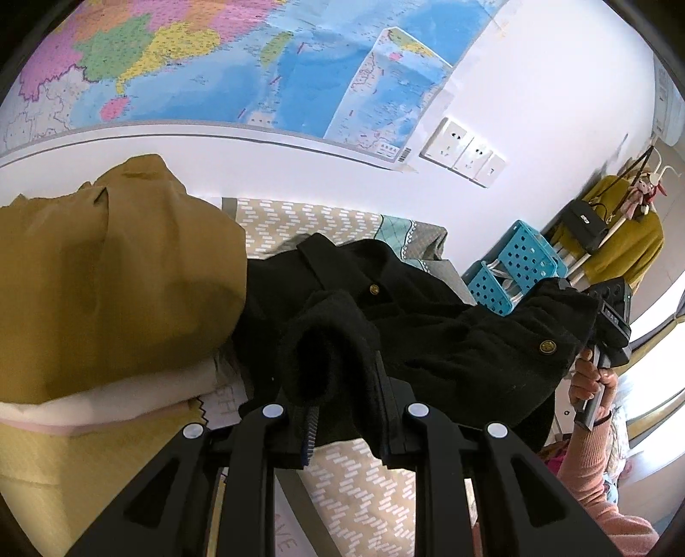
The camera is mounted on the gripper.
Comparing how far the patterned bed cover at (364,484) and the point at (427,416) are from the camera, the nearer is the point at (427,416).
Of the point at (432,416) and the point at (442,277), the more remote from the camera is the point at (442,277).
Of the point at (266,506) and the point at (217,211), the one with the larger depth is the point at (217,211).
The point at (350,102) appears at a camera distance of 27.2 centimetres.
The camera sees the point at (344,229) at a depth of 44.3 centimetres.
